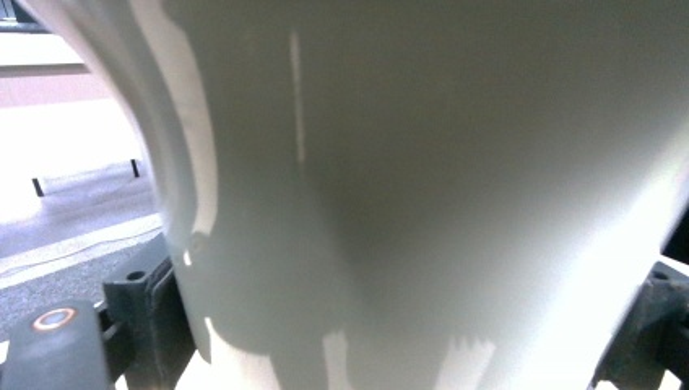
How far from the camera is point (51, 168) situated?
1.194 metres

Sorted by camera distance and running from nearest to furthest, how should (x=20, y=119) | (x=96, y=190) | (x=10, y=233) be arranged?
(x=20, y=119) < (x=10, y=233) < (x=96, y=190)

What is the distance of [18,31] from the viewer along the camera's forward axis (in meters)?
1.138

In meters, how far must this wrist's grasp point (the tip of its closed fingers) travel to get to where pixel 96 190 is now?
2.073

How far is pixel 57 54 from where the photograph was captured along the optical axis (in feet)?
3.510

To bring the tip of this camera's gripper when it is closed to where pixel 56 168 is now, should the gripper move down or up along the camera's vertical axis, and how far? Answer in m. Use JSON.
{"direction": "up", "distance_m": 0.101}

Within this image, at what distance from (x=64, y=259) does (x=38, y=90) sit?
623mm

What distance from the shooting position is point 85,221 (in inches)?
60.34

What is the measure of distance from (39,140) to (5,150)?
0.087 meters

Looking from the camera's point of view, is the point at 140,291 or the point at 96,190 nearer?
the point at 140,291

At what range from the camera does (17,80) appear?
104.4 centimetres

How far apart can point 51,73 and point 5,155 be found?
0.292m

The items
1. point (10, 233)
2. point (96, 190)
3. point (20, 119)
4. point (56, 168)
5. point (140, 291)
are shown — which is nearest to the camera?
point (140, 291)

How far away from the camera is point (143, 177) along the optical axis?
192.1cm

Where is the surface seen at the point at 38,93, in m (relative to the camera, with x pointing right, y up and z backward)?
(-0.954, 0.317, -1.089)

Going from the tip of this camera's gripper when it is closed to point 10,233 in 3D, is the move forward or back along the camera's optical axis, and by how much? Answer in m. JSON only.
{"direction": "forward", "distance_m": 1.315}

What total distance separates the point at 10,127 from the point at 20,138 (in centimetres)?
4.1

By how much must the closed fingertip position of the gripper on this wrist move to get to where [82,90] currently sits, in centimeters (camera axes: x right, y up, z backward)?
(-88.4, 35.8, -105.0)

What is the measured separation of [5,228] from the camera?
1453 millimetres

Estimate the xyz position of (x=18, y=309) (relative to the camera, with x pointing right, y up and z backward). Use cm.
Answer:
(-103.8, -36.4, -111.7)

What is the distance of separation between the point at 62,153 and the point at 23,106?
179 mm

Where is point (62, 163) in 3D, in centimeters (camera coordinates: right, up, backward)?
(-97.6, 11.1, -121.0)

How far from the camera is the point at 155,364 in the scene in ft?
0.220

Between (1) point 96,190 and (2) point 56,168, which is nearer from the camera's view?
(2) point 56,168

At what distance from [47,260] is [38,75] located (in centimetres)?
67.8

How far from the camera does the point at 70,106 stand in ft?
3.809
